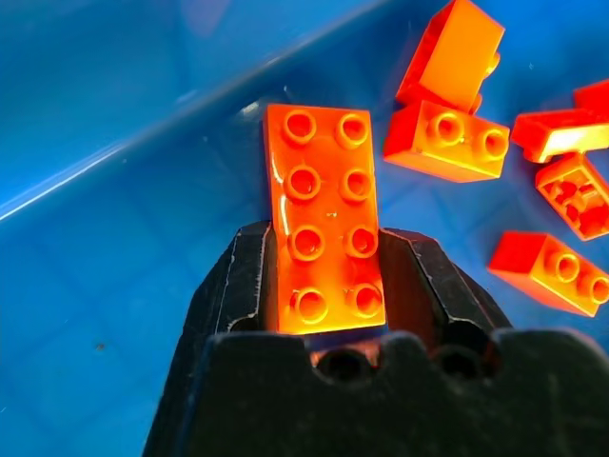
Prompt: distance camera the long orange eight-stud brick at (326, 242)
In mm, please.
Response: 111mm

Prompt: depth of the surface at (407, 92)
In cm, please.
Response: 11.8cm

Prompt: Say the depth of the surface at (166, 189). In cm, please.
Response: 11.1cm

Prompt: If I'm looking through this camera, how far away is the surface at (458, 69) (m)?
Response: 0.114m

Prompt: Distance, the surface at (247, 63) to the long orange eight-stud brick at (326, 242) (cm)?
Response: 5.8cm

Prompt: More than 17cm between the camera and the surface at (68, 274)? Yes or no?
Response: no

